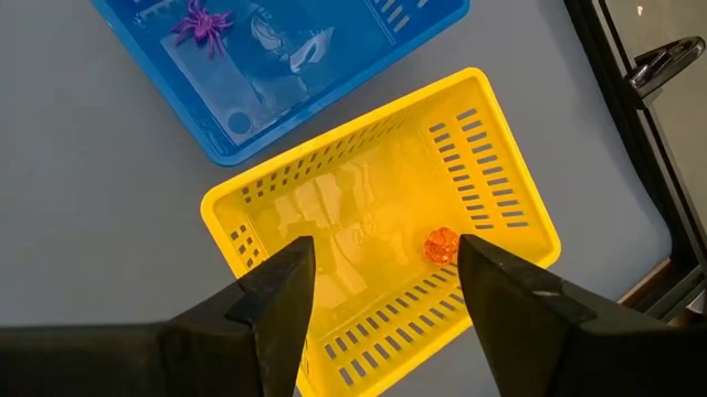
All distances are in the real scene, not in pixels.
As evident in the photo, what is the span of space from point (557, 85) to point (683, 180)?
0.133 meters

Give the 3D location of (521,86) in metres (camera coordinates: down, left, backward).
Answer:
(-0.081, -0.125, -0.260)

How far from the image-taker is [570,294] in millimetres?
68

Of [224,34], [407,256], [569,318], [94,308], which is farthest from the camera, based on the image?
[407,256]

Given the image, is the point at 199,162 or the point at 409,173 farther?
the point at 409,173

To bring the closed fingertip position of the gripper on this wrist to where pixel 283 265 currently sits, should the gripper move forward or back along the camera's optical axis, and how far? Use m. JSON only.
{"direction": "back", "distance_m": 0.026}

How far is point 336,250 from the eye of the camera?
0.702ft

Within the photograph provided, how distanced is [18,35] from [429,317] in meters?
0.248

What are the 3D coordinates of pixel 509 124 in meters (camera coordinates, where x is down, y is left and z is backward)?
(-0.053, -0.114, -0.257)

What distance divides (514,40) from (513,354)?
0.823 ft

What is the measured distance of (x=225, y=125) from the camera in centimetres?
19.9

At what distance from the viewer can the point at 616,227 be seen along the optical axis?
280mm

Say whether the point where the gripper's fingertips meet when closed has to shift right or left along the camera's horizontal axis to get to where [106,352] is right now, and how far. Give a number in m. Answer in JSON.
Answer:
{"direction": "left", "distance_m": 0.034}

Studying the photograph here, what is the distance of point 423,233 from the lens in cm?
23.1

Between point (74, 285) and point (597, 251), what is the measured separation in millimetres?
340

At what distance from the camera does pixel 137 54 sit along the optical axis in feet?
0.454

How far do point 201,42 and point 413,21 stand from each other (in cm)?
12.2

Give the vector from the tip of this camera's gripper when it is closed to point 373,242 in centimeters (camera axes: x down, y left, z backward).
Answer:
(0.9, -0.4, -11.2)

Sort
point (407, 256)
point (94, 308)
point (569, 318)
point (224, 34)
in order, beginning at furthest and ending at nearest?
1. point (407, 256)
2. point (224, 34)
3. point (94, 308)
4. point (569, 318)

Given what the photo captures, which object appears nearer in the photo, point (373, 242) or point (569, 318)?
point (569, 318)

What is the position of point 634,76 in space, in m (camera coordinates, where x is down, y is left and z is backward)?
(-0.091, -0.213, -0.267)

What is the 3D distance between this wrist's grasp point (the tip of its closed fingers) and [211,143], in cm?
8.8

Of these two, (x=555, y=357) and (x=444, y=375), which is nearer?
(x=555, y=357)

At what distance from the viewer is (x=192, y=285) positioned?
0.626 feet

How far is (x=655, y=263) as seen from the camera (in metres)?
0.291

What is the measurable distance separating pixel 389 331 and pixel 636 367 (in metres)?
0.154

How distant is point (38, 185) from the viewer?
0.173 metres
